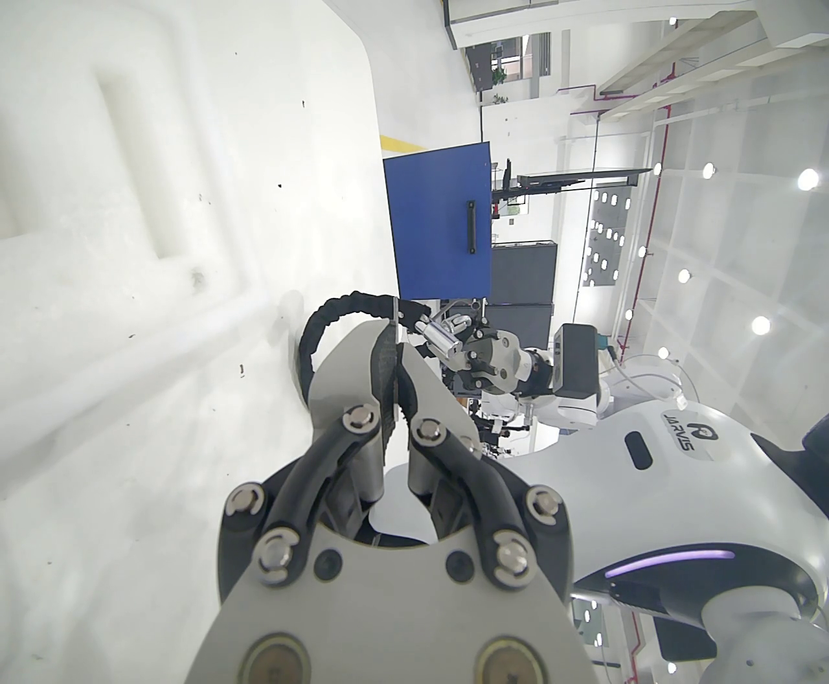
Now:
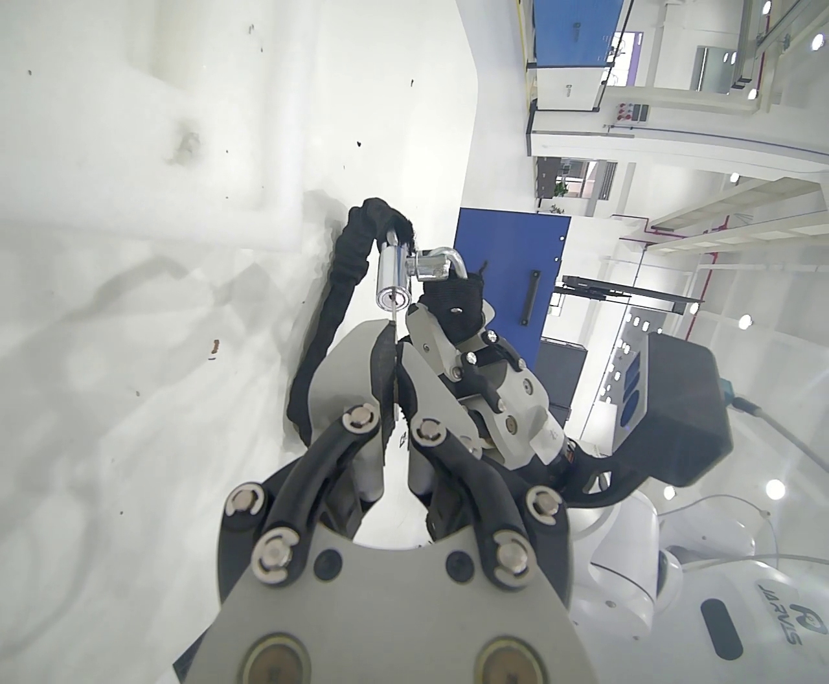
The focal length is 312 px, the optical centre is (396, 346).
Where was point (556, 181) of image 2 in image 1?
[491, 67]
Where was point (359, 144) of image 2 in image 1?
[280, 185]
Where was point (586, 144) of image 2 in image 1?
[511, 21]
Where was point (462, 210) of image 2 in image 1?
[387, 163]
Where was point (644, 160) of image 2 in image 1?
[576, 24]
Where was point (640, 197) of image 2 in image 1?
[582, 64]
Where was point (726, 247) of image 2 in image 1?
[677, 97]
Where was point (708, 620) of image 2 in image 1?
[629, 446]
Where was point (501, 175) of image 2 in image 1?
[432, 81]
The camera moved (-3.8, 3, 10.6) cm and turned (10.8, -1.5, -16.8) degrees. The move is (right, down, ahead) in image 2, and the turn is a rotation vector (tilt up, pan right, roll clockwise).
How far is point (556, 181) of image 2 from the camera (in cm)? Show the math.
Same point in image 1: (491, 67)
Lens distortion: too large to triangulate
Depth ≈ 614.7 cm
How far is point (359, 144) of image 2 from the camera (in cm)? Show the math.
Same point in image 1: (280, 185)
Lens distortion: small
Without the rotation = (280, 185) rotated by (-10.8, 1.5, 16.8) degrees = (337, 231)
Disparity in y = 231 − 144 = 87 px
Pixels from centre = 231 − 346 = -115 px
Depth = (focal length × move down − pixels from centre × move ahead) ÷ disparity = (312 × 3 − (-115) × 10.6) ÷ 87 = (936 − (-1219)) ÷ 87 = 2155 ÷ 87 = 24.8 cm
